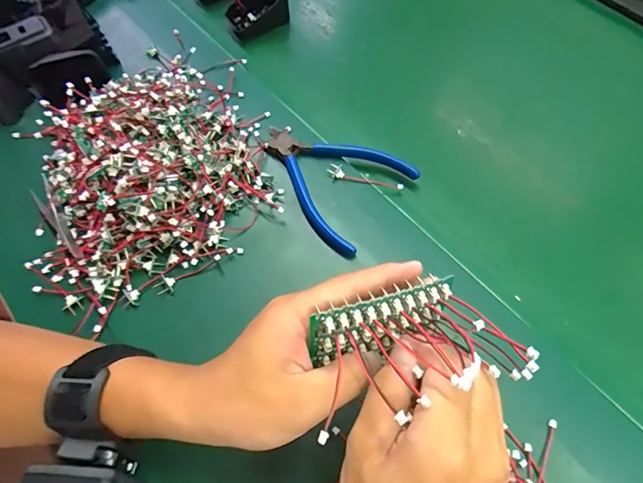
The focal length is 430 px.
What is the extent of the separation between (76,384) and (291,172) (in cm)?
23.0

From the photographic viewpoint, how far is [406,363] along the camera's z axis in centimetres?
21.6

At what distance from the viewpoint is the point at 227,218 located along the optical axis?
37.3 centimetres

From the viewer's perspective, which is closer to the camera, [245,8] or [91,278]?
[91,278]

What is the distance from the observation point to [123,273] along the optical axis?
1.116ft

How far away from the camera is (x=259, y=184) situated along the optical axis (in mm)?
374

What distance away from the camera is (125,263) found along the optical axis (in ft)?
1.119

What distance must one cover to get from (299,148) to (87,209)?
0.619ft

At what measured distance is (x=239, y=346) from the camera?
22.7 cm

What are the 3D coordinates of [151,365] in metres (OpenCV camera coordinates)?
(-0.099, 0.073, 0.250)

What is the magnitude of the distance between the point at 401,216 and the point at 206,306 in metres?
0.178

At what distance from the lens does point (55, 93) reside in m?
0.433

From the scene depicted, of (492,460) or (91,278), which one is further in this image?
(91,278)

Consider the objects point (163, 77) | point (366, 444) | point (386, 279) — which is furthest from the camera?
point (163, 77)

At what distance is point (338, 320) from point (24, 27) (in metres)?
0.438

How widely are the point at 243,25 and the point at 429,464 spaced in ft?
1.550

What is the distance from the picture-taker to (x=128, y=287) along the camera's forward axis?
33.6 centimetres

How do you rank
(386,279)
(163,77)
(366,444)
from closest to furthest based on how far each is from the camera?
(366,444), (386,279), (163,77)

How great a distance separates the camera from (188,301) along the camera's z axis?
0.344 meters

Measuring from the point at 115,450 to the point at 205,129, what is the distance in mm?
271

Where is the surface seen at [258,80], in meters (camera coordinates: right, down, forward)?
(-0.066, -0.170, 0.452)

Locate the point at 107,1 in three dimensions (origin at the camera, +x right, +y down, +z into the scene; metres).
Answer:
(-0.247, -0.277, 0.495)

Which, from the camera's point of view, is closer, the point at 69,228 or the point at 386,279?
the point at 386,279
